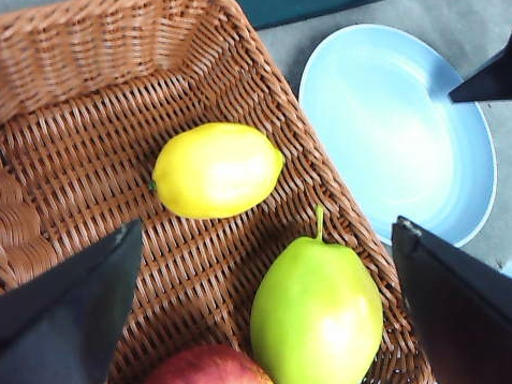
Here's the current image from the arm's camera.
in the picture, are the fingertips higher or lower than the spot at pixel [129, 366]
higher
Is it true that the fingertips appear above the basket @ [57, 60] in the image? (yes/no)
no
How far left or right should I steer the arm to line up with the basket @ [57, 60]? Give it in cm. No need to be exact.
left 12 cm
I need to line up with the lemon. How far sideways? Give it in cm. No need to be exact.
left 3 cm
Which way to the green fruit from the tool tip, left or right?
right
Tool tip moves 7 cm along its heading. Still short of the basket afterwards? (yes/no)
yes
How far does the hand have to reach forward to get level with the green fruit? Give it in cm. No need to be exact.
10 cm
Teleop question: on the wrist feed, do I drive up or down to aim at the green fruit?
down
